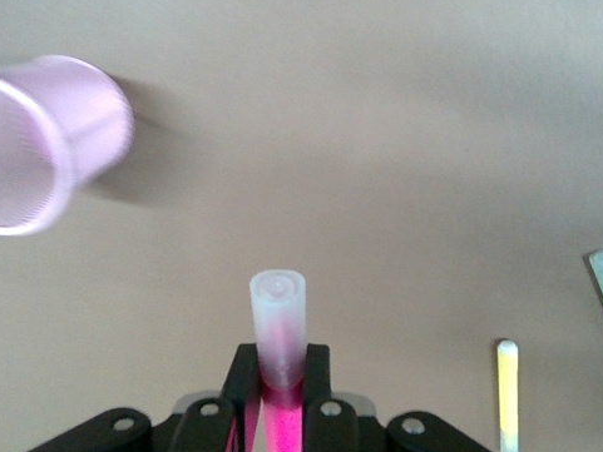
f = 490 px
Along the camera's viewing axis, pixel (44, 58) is 0.326 m out.
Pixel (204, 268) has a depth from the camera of 0.391 m.
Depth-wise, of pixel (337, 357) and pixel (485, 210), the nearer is pixel (485, 210).
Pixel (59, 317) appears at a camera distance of 0.419 m.
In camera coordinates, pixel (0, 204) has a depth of 0.296 m.
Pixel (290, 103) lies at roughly 0.332 m from the camera.
